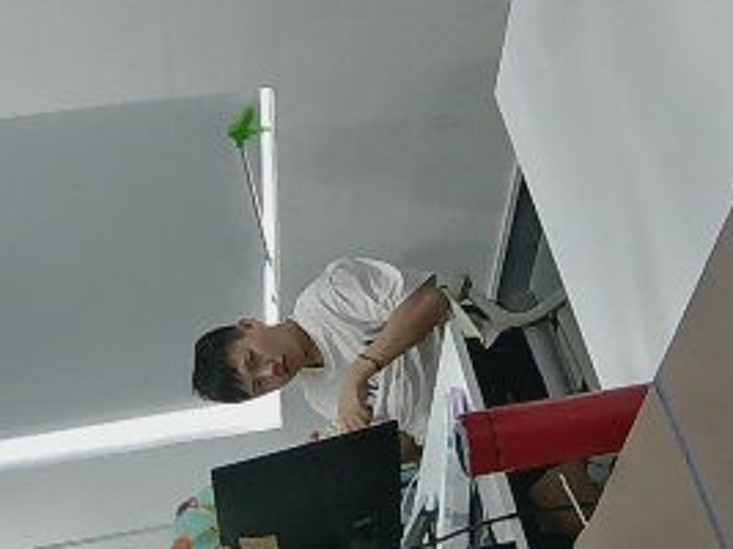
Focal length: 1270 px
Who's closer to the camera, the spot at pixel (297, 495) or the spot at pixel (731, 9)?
spot at pixel (731, 9)
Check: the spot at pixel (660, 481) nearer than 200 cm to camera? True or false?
true
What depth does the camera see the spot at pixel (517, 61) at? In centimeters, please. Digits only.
163
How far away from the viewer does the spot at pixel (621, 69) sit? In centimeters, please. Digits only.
130
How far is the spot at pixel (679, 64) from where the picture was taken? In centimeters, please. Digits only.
117
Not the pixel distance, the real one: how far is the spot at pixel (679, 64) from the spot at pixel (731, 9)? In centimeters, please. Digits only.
12
